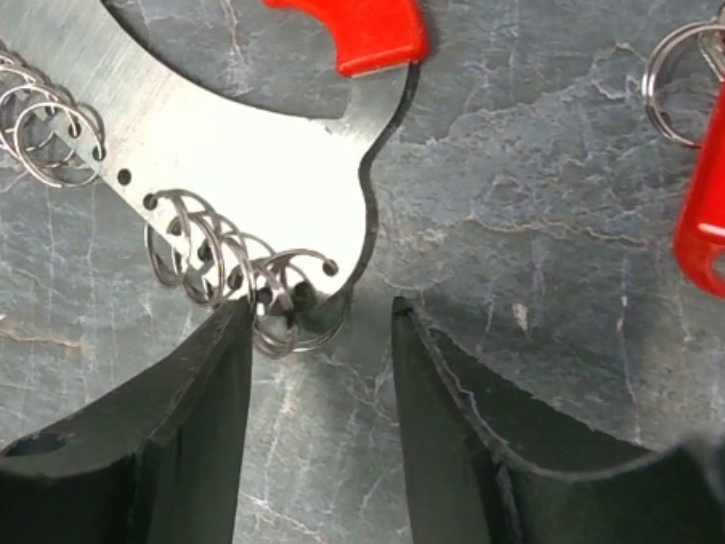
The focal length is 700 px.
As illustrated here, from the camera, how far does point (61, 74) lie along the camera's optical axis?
17.9cm

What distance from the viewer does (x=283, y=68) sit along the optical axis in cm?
16.0

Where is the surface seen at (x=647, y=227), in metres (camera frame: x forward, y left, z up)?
(0.139, -0.056, 0.009)

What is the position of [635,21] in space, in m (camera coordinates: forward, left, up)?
(0.137, -0.054, 0.050)

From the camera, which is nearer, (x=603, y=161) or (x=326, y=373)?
(x=603, y=161)

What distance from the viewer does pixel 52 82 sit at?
18.0cm

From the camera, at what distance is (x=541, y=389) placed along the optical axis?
0.484ft

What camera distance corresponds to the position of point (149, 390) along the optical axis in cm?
9.4

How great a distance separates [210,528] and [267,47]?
0.354ft

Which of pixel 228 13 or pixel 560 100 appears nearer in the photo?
pixel 560 100

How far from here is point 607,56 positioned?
0.456 ft

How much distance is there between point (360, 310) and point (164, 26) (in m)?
0.086

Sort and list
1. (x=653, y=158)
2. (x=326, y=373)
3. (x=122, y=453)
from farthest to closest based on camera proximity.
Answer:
(x=326, y=373)
(x=653, y=158)
(x=122, y=453)

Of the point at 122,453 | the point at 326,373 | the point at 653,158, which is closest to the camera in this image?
the point at 122,453

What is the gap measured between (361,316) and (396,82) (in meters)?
0.053

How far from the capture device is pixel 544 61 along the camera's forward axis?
14.2cm

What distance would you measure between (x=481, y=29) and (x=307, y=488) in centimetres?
11.1

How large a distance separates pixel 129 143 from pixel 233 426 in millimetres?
86

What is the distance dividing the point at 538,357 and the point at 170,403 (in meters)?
0.084

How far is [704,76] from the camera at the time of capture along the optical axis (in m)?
0.134

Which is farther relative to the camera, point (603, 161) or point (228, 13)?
point (228, 13)

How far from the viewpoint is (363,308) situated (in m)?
0.158

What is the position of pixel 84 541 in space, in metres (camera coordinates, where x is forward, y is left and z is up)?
(0.051, 0.021, -0.020)
